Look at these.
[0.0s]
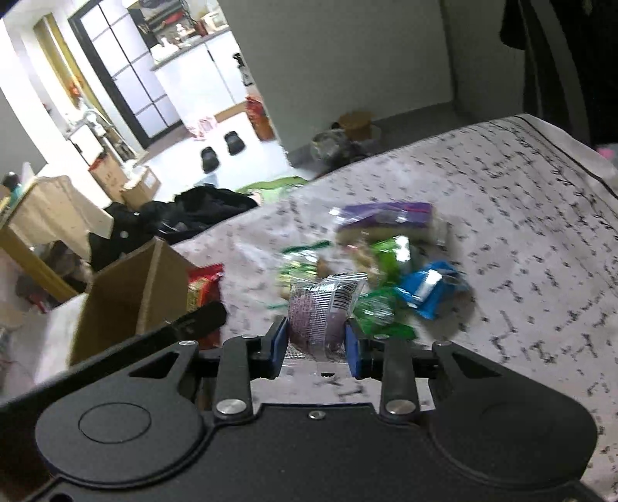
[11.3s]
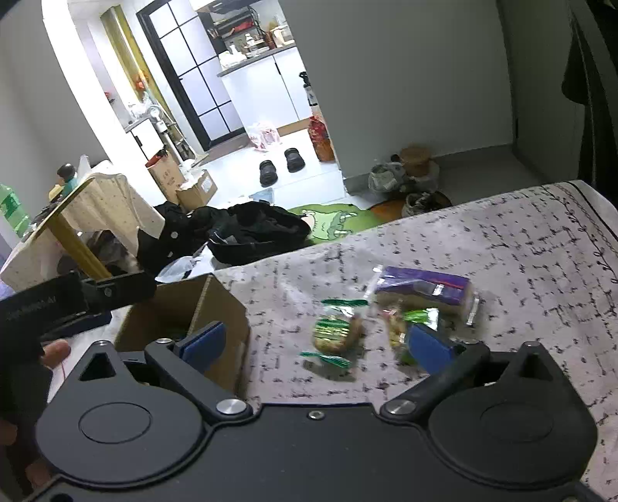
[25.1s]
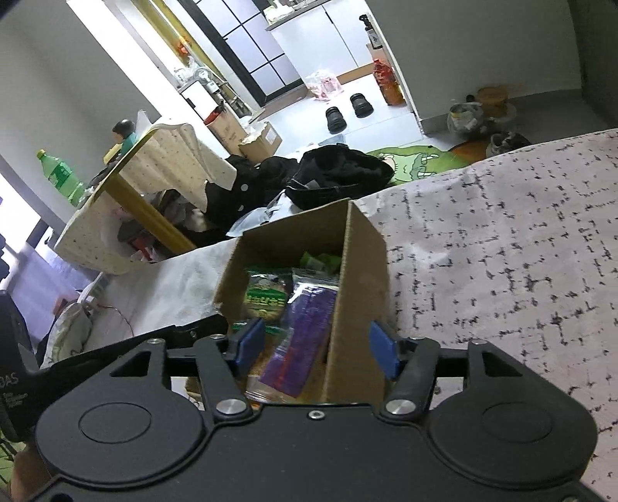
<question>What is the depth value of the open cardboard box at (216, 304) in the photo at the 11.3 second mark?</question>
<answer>Around 31.3 centimetres.</answer>
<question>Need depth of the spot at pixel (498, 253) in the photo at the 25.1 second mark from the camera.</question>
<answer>Around 25.3 centimetres.</answer>
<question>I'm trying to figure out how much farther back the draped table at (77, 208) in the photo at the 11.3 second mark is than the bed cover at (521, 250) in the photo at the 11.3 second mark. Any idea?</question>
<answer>Around 63.3 centimetres.</answer>
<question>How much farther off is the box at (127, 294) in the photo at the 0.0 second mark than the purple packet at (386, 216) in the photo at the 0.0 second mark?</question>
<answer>Around 4.3 centimetres.</answer>
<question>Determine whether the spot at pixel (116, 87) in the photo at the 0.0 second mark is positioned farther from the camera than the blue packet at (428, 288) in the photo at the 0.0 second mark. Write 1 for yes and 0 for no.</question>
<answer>1</answer>
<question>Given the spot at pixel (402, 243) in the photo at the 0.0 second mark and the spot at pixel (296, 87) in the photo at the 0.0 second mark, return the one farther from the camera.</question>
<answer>The spot at pixel (296, 87) in the photo at the 0.0 second mark.</answer>
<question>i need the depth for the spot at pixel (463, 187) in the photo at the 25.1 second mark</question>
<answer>Around 31.6 centimetres.</answer>
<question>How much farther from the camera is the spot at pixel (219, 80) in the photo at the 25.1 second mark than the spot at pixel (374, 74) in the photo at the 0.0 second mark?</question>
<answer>138.5 centimetres.</answer>
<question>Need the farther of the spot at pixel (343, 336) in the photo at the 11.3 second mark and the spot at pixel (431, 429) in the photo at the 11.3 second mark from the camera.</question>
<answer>The spot at pixel (343, 336) in the photo at the 11.3 second mark.</answer>
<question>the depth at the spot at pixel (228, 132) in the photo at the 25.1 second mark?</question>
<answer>Around 169.8 centimetres.</answer>
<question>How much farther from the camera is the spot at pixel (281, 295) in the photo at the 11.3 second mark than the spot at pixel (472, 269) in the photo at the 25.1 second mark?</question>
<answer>13.2 centimetres.</answer>
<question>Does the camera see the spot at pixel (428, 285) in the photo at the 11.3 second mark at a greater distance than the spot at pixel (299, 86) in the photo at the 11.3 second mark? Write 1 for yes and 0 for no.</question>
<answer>0</answer>
